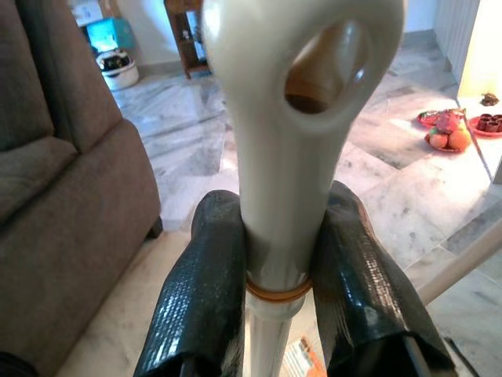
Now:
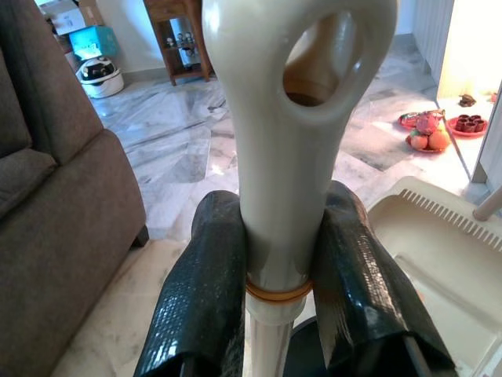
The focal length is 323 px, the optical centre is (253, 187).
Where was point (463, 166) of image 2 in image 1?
[485, 167]
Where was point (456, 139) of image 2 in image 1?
[478, 139]
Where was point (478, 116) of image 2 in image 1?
[500, 116]
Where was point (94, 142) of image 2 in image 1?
[113, 132]
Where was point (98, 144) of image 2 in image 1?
[117, 134]
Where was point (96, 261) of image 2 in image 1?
[113, 250]
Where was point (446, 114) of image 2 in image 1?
[467, 113]
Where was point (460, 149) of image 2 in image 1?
[482, 149]
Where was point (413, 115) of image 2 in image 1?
[433, 113]
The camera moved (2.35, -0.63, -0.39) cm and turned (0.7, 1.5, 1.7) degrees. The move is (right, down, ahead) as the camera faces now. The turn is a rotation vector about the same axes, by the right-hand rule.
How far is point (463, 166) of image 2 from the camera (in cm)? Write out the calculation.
Same point in image 1: (485, 167)
Lens distortion: small
Corrected for the turn = (485, 167) rotated by (-0.7, -1.5, -1.7) degrees = (472, 165)
Disparity in x = 472 - 463 = 9 px, too small to triangulate
Depth ~ 118.6 cm
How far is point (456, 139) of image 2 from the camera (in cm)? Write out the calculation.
Same point in image 1: (478, 139)
Lens distortion: small
Corrected for the turn = (478, 139) rotated by (-0.7, -1.5, -1.7) degrees = (464, 137)
Disparity in x = 464 - 456 = 8 px, too small to triangulate
Depth ~ 128.8 cm
